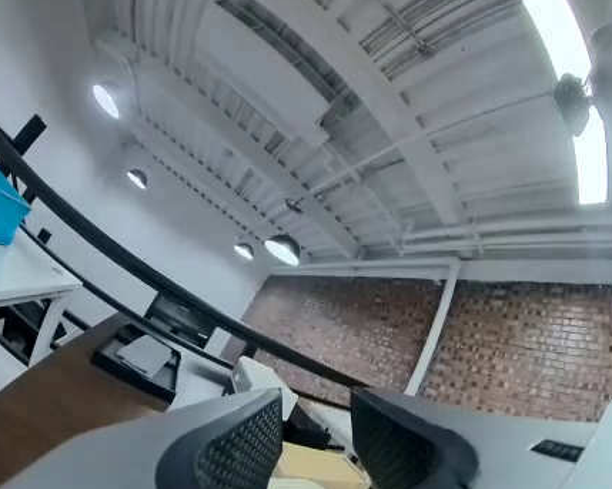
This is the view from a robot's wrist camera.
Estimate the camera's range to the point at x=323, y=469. Estimated at 0.32 metres.
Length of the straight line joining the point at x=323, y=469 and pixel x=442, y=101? Estimated: 2.27 metres.
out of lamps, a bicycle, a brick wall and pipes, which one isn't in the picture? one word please bicycle
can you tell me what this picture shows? it's a tilted, wide-angle view of a room with a high white ceiling, hanging lamps, a brick wall and some tables, with dark gripper fingers at the bottom.
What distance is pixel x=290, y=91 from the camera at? 1.78 metres or so.
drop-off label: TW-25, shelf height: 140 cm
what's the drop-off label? the drop-off label is TW-25.
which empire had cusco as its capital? the inca empire
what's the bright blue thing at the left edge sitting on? it's on a white table.
